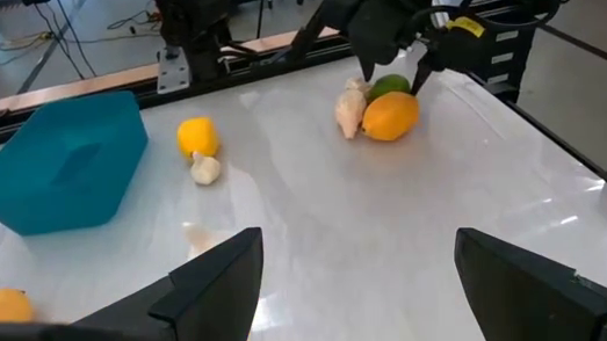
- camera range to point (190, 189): 17.3 inches
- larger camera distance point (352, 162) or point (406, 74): Point (406, 74)
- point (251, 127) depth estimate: 20.4 inches
